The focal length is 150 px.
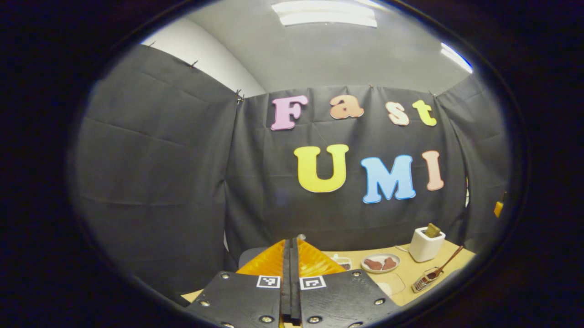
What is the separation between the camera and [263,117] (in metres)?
1.17

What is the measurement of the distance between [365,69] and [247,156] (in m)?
2.74

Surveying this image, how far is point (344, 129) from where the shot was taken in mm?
946

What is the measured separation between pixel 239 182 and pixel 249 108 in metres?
0.80

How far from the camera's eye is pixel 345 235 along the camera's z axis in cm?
77.6

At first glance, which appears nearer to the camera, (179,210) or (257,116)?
(179,210)

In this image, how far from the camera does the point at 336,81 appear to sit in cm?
249.5

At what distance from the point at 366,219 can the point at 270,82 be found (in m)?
3.45

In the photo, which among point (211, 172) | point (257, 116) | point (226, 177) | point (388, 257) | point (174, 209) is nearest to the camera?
point (388, 257)

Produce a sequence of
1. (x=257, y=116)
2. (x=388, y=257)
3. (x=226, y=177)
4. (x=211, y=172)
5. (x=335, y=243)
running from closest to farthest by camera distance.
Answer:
(x=388, y=257) < (x=335, y=243) < (x=211, y=172) < (x=226, y=177) < (x=257, y=116)

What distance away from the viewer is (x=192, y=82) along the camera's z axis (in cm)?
74.4

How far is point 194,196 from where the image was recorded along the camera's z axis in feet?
2.56

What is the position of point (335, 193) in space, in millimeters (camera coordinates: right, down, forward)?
(269, 195, 857)

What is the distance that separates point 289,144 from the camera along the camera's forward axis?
3.363 ft

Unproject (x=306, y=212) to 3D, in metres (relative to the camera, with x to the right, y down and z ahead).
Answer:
(0.093, 0.340, 0.874)

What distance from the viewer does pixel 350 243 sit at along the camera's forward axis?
0.75 meters

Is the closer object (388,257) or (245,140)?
(388,257)

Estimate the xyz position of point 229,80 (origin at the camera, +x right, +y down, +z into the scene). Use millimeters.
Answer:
(-1063, -1640, 1901)

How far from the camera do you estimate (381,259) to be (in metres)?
0.48

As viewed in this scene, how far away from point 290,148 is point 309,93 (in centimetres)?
61.7

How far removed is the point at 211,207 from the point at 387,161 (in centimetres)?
125.0

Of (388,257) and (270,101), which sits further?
(270,101)

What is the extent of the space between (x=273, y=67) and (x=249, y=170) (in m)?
2.67
